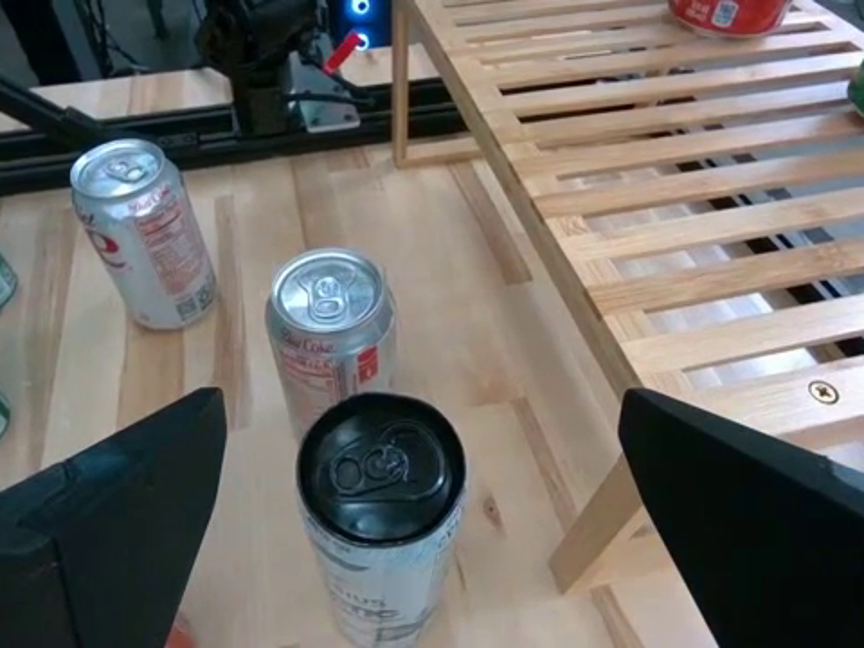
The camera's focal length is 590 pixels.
Exchanging the black-topped can at (380, 474) with the silver can at (128, 191), does the silver can at (128, 191) travel toward the image's right or left side?
right
Would packing the silver can at (128, 191) away shrink the tally of items right of the gripper in the camera's view?
no
With only the camera's flash as light, would the black-topped can at (380, 474) receive more flash light than the silver can at (128, 191)?
yes
If you rotated this photo by 180 degrees, would the black-topped can at (380, 474) be the lower of the two, compared with the silver can at (128, 191)?
no
